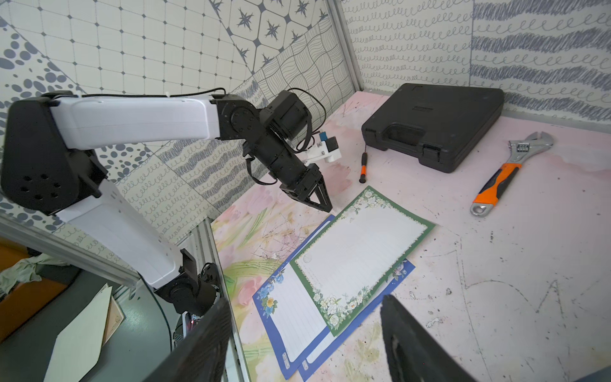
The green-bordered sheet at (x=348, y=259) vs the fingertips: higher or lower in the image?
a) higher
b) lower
a)
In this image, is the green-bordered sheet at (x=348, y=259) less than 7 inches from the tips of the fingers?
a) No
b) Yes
a)
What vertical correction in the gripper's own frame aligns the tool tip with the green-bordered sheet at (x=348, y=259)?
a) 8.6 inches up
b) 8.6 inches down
b)
